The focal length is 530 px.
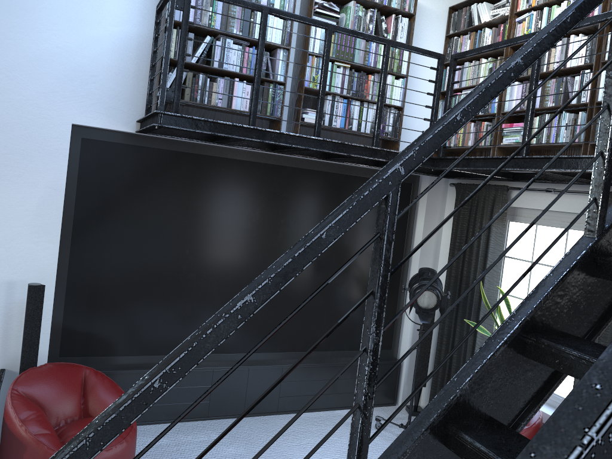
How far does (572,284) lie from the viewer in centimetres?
116

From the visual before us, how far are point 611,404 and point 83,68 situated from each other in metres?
4.31

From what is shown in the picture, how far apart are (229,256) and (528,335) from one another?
384 cm

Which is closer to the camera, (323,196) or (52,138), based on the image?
(52,138)

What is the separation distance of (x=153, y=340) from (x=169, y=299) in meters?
0.37

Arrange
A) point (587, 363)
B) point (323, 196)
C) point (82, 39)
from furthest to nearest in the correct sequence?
point (323, 196)
point (82, 39)
point (587, 363)

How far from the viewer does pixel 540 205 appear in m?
4.48

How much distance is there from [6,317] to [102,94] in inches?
71.6

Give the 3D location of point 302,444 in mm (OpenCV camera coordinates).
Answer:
(-28, 1993, 4471)

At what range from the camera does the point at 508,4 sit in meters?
4.67

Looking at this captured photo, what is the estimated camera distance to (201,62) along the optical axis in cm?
414

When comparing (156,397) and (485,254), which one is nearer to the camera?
(156,397)

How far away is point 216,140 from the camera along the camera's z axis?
4425 millimetres

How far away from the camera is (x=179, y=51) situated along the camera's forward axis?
3.41 meters

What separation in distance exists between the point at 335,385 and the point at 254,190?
82.5 inches

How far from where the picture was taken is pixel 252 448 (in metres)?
4.30

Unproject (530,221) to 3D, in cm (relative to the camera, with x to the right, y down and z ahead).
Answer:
(199, 12, 470)

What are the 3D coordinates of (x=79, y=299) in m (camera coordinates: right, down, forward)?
(-1.82, 0.73, 4.26)

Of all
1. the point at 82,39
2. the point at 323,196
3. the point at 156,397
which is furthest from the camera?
the point at 323,196

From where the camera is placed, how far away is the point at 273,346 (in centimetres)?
500

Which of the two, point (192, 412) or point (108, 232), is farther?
point (192, 412)

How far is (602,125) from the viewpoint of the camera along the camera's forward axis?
1170mm

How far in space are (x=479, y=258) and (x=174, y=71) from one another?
10.3ft
